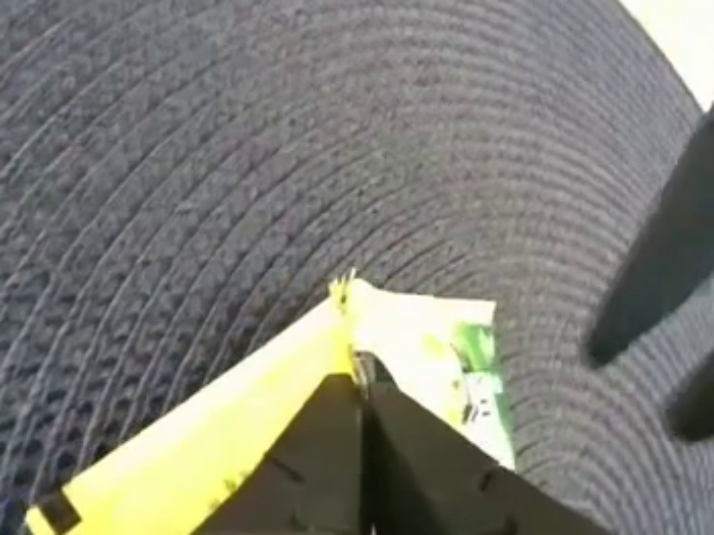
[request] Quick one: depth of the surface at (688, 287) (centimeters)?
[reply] That's 8.5 cm.
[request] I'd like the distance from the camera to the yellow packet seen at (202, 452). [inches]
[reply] I'd estimate 3.9 in.
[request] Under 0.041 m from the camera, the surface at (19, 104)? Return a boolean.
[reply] False
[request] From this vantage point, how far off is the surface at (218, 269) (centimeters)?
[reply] 11.3 cm.
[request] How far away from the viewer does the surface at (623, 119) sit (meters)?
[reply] 0.221 m.
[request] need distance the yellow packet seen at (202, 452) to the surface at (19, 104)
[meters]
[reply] It comes to 0.060 m.
